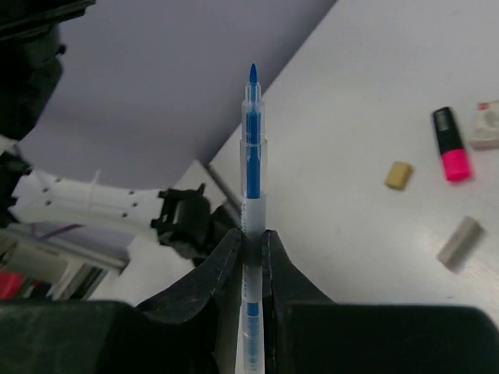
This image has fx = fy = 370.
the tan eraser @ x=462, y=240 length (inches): 2.1
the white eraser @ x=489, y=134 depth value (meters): 0.394
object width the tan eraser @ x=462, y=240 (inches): 0.9
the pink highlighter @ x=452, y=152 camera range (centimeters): 41.2
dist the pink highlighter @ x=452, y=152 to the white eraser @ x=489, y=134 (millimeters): 41
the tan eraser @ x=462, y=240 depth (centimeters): 35.9
